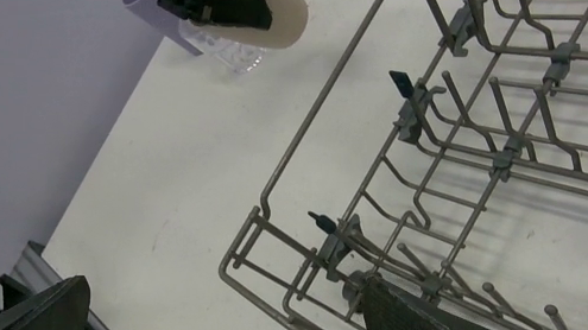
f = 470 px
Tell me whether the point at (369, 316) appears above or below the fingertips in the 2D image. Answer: The point at (369, 316) appears below the fingertips in the 2D image.
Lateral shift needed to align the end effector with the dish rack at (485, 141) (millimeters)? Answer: Maybe 207 mm right.
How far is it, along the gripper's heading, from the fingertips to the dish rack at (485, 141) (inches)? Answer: 7.9 in or so.
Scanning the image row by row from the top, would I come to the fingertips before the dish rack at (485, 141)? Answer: No.
